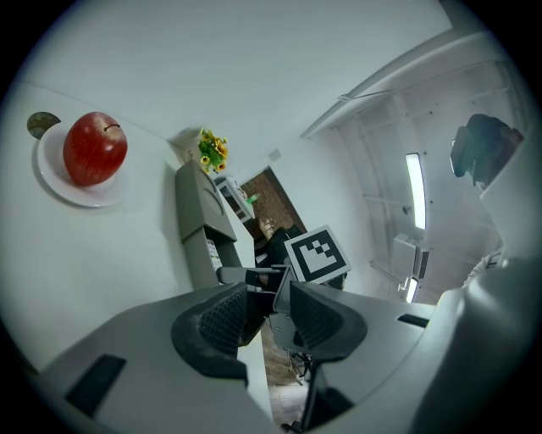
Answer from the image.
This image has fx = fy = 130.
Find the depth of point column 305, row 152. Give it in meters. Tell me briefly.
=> I'd say 2.28 m.
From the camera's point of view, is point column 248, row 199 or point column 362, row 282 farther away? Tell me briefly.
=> My answer is point column 362, row 282.
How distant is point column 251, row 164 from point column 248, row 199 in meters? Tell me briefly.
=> Roughly 0.82 m.
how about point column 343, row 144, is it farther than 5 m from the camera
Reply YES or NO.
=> NO.
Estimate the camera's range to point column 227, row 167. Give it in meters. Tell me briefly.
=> It's 1.30 m away.
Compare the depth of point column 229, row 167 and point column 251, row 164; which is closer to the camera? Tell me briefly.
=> Point column 229, row 167, it seems.
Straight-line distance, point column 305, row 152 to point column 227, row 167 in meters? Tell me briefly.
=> Estimated: 1.68 m.
